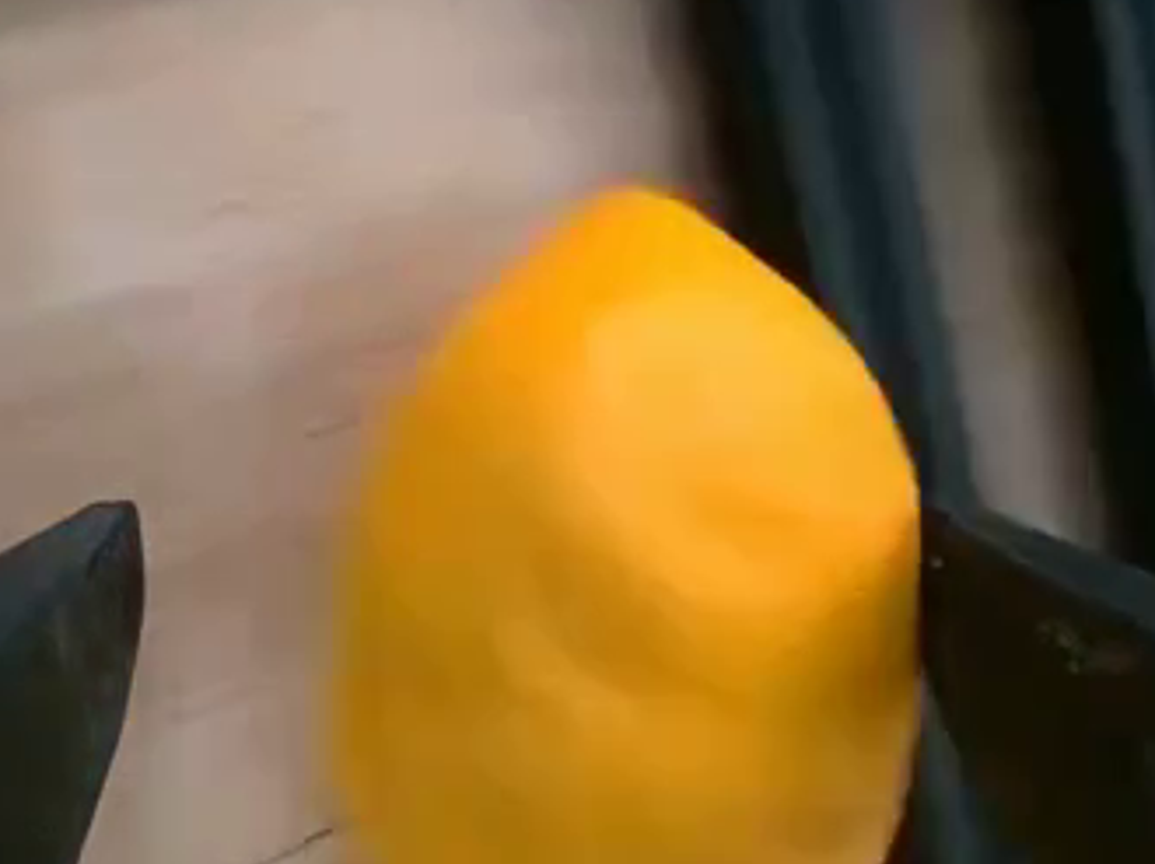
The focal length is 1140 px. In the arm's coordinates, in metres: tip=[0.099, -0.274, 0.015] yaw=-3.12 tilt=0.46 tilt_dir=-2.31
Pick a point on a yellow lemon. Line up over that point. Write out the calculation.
Yellow lemon: pixel (628, 596)
Spot straight below the gripper: (549, 548)
Error right in the picture ≈ 0.000 m
Error up in the picture ≈ -0.001 m
Picture right, in the arm's axes = (cos(yaw), sin(yaw)) = (cos(-3.12), sin(-3.12)) = (-1.000, -0.022)
Picture up, in the arm's axes = (-sin(yaw), cos(yaw)) = (0.022, -1.000)
Move = error right × picture right + error up × picture up = 0.000 × (-1.000, -0.022) + (-0.001) × (0.022, -1.000) = (0.000, 0.001) m
Target = tip + move = (0.099, -0.274) + (0.000, 0.001) = (0.099, -0.273) m
Distance to move = √(0.000² + 0.001²) = 0.001 m
Already lined up (within 0.02 m)? 0.001 < 0.02, so yes
